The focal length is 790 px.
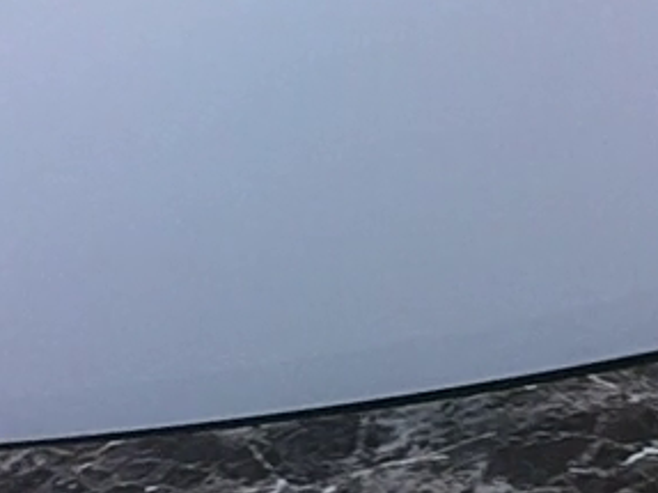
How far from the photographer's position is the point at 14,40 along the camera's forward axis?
0.560 meters

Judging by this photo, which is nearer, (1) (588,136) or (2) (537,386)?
(1) (588,136)

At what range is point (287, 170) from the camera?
56.2cm

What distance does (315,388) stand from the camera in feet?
2.130

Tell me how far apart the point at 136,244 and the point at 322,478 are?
234 mm

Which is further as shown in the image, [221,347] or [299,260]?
[221,347]

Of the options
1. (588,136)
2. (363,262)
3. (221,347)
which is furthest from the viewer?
(221,347)

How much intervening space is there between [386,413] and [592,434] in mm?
166

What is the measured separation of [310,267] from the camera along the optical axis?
595 millimetres

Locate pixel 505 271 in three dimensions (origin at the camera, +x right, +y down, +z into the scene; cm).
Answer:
(12.9, 1.9, 56.4)

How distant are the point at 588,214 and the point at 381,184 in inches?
5.80

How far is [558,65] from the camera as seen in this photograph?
0.487m

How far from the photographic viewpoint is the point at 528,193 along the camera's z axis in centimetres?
53.2

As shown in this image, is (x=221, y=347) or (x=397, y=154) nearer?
(x=397, y=154)

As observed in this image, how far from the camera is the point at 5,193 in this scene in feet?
2.056

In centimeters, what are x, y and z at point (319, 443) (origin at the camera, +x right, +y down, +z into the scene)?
(-0.9, 15.0, 58.9)

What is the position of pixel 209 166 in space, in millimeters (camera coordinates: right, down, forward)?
(-88, -59, 574)

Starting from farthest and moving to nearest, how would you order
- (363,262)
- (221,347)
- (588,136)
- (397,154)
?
(221,347), (363,262), (397,154), (588,136)

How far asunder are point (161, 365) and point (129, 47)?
0.915ft

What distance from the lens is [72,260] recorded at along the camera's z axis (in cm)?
64.3

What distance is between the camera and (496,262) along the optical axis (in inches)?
22.12

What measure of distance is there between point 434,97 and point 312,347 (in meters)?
0.230

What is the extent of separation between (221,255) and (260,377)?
0.380ft
